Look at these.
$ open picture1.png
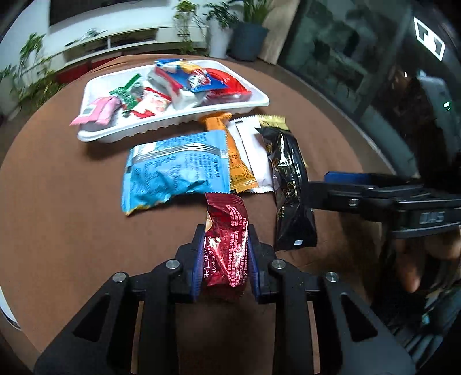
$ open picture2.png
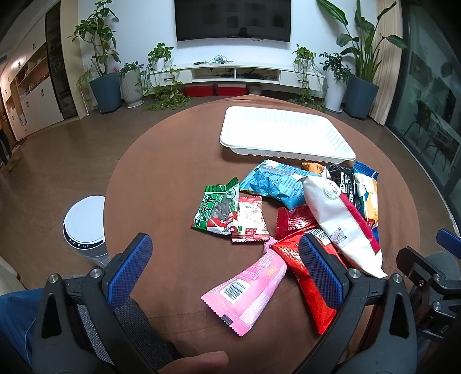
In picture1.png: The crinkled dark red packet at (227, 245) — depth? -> It's 10.3 cm away.
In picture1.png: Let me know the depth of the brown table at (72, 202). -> About 14.6 cm from the camera.
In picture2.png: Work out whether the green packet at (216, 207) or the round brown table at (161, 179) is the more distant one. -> The round brown table.
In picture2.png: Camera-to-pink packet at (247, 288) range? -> I'd say 14.6 cm.
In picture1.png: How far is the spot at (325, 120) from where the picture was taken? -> 37.9 cm or so.
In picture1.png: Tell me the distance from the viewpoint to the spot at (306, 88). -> Maybe 214.2 cm.
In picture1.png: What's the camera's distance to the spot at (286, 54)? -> The camera is 229.0 cm from the spot at (286, 54).
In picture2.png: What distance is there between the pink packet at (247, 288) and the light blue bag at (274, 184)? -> Estimated: 15.2 cm.
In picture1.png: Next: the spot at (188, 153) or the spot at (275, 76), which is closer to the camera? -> Going with the spot at (188, 153).
